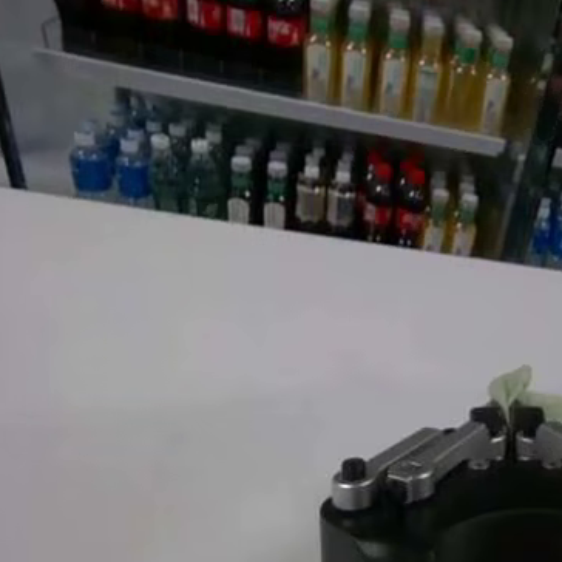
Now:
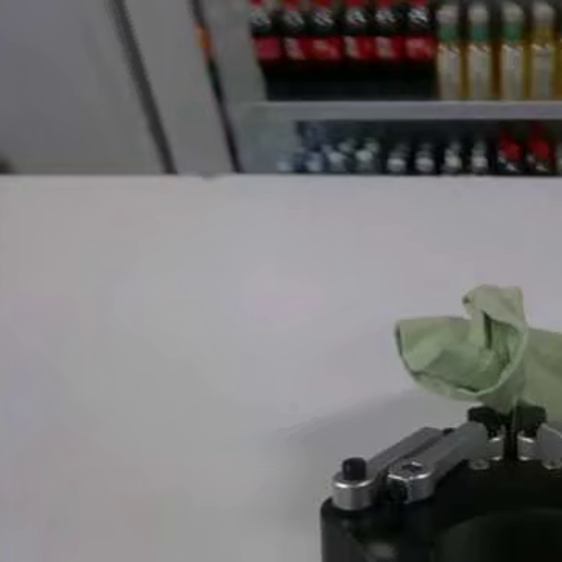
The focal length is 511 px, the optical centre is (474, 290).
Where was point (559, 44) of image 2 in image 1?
[447, 65]
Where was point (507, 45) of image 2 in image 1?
[389, 53]
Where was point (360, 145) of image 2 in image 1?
[199, 132]
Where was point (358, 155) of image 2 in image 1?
[194, 144]
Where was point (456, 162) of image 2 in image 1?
[316, 173]
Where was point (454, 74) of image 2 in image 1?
[323, 73]
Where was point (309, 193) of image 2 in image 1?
[43, 227]
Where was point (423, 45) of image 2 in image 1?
[289, 30]
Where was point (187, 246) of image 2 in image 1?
out of view
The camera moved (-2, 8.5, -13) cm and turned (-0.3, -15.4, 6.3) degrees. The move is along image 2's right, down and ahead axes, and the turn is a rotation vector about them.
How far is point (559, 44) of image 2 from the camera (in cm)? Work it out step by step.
Match in image 1: (447, 65)
Lens distortion: small
With the camera's turn undone = (447, 65) rotated by (0.3, 15.4, -6.3) degrees = (560, 55)
Shift in y = 55 - 44 = 11 px
Pixels from centre = 55 - 290 = -235 px
Depth = (focal length × move down - pixels from centre × move ahead) / shift = (511 × 8.5 - (-235) × (-13)) / 11 = (4343.5 - 3055) / 11 = 1288.5 / 11 = 117.1 cm
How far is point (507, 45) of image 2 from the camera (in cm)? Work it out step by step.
Match in image 1: (389, 53)
Lens distortion: small
With the camera's turn undone = (389, 53) rotated by (0.3, 15.4, -6.3) degrees = (502, 56)
Shift in y = 56 - 45 = 11 px
Pixels from centre = 56 - 290 = -234 px
Depth = (focal length × move down - pixels from centre × move ahead) / shift = (511 × 8.5 - (-234) × (-13)) / 11 = (4343.5 - 3042) / 11 = 1301.5 / 11 = 118.3 cm
